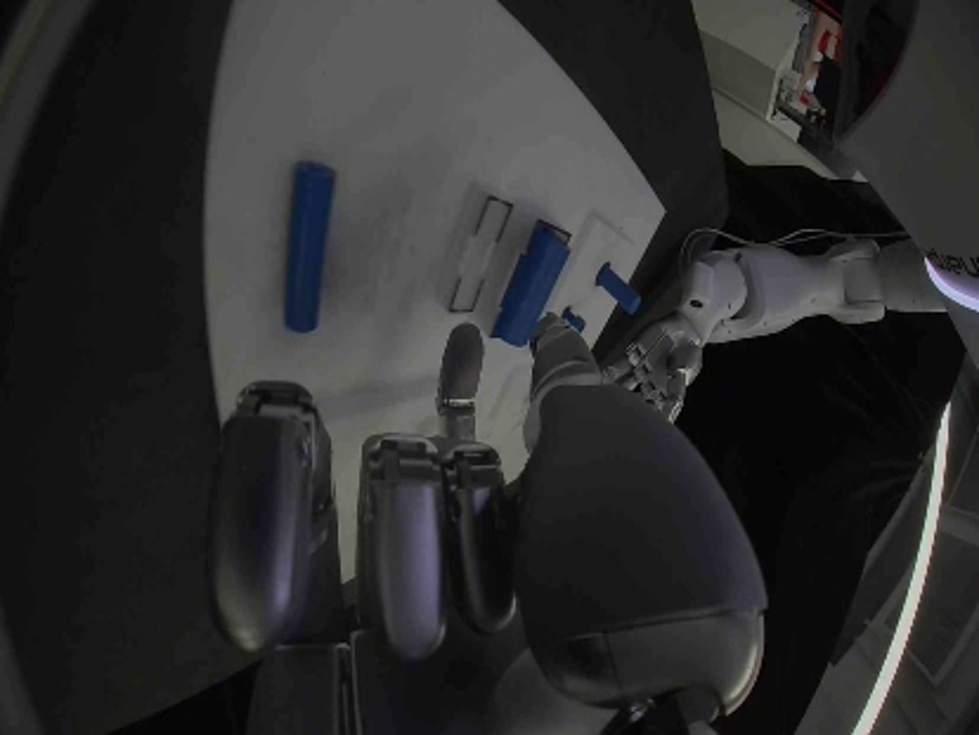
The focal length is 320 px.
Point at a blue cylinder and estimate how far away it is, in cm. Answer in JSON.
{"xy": [313, 187], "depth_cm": 8.2}
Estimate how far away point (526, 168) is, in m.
0.159
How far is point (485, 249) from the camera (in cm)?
16.3
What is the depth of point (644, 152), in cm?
22.9
